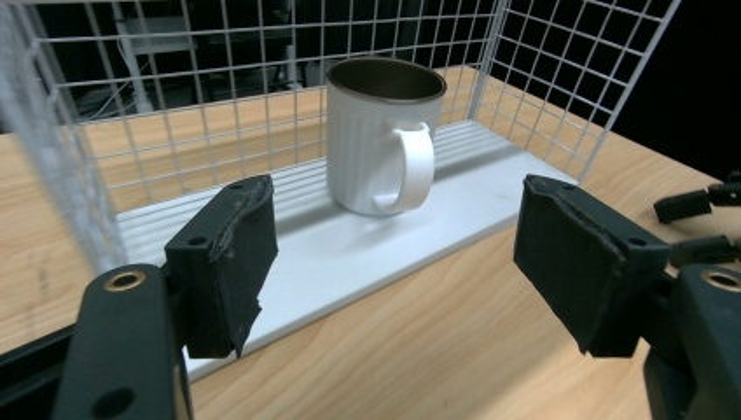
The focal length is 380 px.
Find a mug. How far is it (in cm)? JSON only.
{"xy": [381, 133], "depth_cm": 25.7}
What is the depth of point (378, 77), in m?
0.308
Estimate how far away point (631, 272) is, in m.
0.072
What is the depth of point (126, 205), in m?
0.305
